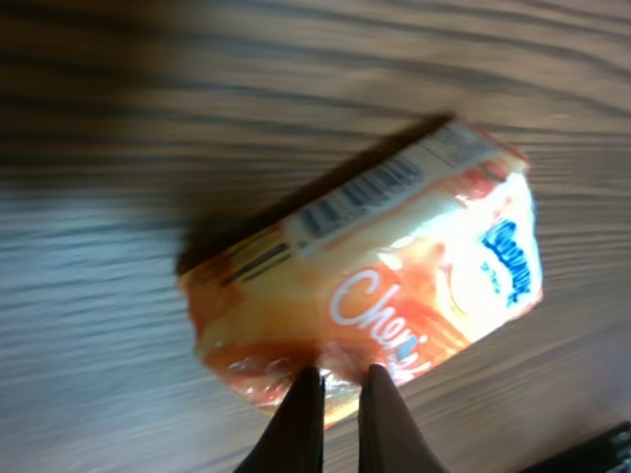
* **point 249,100 depth estimate:** 8 centimetres
* **further back: point 205,396 or point 458,34:** Point 205,396
* **Euclidean distance point 93,103 to point 205,396:** 9 centimetres
